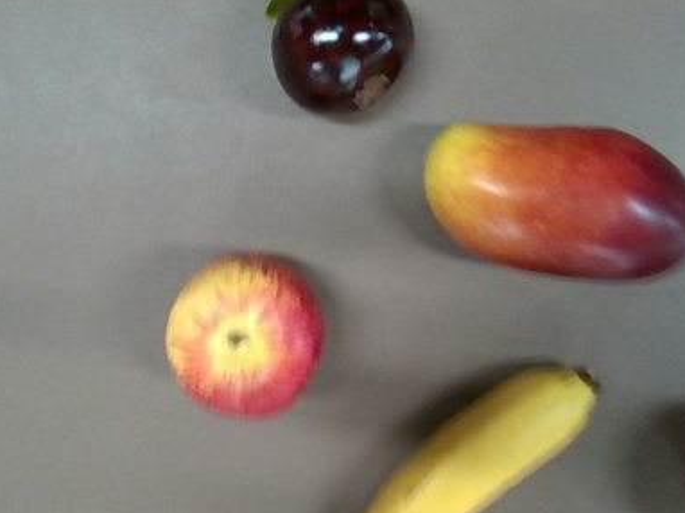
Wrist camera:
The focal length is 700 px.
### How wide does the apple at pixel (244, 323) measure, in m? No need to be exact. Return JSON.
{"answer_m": 0.07}

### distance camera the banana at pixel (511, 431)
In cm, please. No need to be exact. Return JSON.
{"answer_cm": 33}

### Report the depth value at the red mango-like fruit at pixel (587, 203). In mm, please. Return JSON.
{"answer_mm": 284}

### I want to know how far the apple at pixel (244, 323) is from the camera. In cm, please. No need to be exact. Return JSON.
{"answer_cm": 30}

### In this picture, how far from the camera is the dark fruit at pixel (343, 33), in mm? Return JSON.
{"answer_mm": 284}

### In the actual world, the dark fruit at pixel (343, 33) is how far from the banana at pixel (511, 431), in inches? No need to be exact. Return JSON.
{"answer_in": 8}

